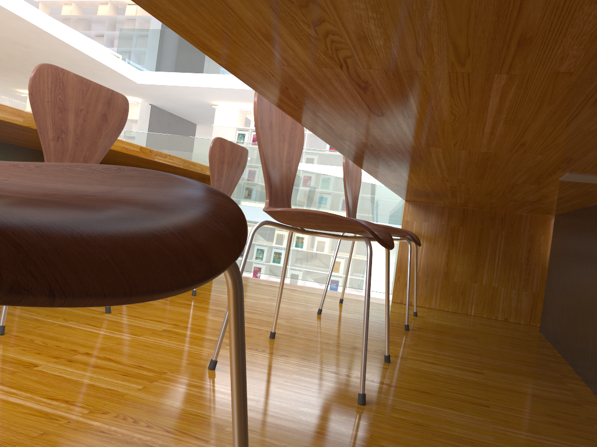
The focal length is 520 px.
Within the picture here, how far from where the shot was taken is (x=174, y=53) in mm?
8740

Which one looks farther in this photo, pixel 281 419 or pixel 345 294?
pixel 345 294

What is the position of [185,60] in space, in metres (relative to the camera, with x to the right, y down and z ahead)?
(-1.89, -2.74, 8.67)

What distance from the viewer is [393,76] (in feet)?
1.98

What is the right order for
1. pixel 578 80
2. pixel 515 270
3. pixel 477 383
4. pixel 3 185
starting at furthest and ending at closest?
pixel 515 270 > pixel 477 383 > pixel 578 80 > pixel 3 185

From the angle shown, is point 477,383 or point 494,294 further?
point 494,294

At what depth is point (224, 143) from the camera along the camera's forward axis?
2.29 m

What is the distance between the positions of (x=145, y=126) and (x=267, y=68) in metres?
10.4

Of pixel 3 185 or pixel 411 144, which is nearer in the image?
pixel 3 185

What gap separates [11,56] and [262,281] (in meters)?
7.67

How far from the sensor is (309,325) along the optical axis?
189 cm

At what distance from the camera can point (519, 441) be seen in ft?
3.34

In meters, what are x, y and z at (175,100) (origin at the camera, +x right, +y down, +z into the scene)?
(-2.33, -2.34, 9.81)

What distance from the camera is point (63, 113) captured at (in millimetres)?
1389

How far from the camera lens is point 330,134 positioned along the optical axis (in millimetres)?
1044

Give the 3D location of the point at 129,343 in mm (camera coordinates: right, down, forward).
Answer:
(-439, 313, 1346)

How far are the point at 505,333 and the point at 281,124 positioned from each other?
1476 millimetres

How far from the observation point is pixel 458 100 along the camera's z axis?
2.19 feet

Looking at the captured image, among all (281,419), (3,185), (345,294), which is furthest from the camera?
(345,294)

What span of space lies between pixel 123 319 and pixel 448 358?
3.38 feet

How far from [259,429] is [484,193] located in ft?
4.16

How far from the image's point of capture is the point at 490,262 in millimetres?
2675

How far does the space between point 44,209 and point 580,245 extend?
199cm
